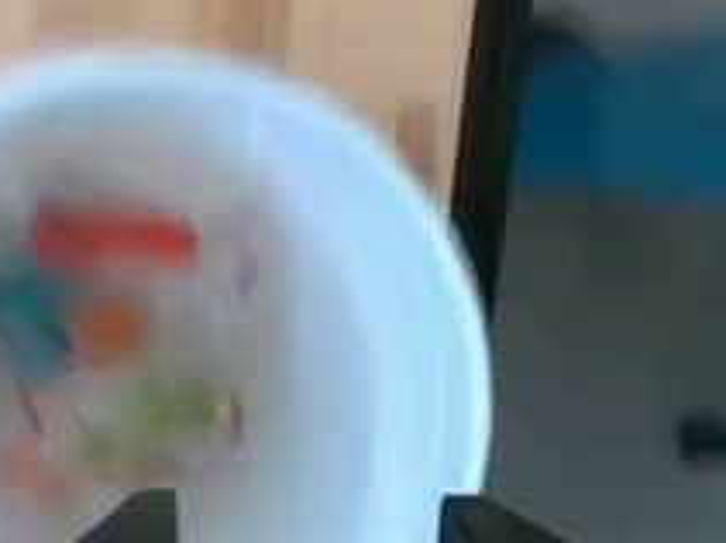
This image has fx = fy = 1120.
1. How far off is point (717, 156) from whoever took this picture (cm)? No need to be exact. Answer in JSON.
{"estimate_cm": 88}
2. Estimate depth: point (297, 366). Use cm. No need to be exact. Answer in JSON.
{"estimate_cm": 29}
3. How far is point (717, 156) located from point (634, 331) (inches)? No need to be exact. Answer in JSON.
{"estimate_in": 22}
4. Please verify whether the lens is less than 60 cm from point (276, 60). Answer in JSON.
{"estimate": true}
